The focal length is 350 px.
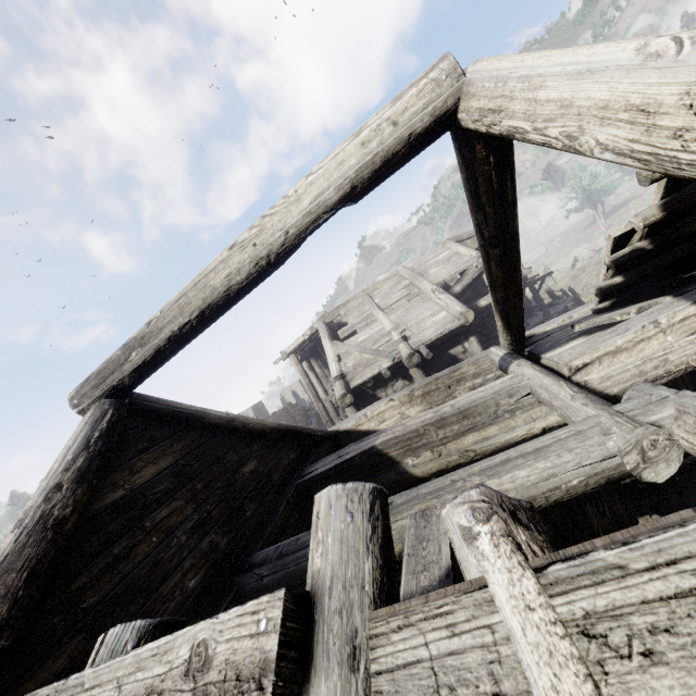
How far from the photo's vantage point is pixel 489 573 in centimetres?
85

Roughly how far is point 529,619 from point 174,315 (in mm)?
3558

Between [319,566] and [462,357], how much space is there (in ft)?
37.8

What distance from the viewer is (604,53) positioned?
4.75ft

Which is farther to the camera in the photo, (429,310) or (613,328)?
(429,310)

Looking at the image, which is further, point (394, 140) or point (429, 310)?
point (429, 310)

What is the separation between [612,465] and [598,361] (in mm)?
2410

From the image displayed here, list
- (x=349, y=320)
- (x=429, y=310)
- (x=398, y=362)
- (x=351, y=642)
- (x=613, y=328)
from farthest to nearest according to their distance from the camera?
(x=349, y=320) → (x=429, y=310) → (x=398, y=362) → (x=613, y=328) → (x=351, y=642)

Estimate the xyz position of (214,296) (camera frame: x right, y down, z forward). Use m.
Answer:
(-1.28, -0.50, 3.34)

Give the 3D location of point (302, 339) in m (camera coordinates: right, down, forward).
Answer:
(-2.22, -0.40, 17.12)

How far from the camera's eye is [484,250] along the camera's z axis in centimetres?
407

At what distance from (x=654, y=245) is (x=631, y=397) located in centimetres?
309

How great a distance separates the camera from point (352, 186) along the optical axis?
2.84m

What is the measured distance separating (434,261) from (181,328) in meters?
13.8

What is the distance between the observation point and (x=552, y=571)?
2.63 ft

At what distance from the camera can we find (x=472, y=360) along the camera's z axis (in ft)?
24.1

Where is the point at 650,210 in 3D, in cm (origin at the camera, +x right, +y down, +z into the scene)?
(379, -172, 435)

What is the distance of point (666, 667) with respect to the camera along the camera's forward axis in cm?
62

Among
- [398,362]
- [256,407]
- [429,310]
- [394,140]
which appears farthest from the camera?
[256,407]

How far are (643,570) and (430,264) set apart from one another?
51.6ft

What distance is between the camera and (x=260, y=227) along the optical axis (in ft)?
10.1

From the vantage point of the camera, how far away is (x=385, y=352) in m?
12.0

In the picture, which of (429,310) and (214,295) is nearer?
(214,295)
